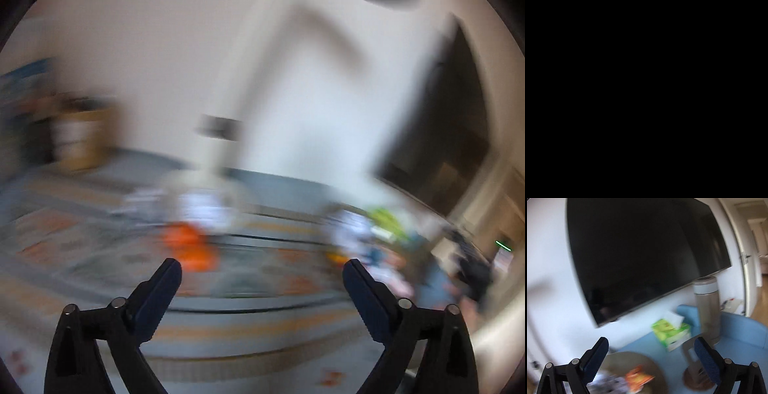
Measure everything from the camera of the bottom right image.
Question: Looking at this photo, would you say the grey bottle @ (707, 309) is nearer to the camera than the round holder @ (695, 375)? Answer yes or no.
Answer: No

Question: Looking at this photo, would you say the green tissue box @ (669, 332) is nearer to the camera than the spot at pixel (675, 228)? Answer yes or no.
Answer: Yes

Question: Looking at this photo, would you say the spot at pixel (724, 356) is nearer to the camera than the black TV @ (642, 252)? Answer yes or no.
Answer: Yes

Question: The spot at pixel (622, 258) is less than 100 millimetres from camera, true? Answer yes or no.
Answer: No

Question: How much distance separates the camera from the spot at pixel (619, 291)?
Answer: ~32.4 centimetres

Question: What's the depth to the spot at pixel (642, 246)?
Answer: ~35.5 centimetres

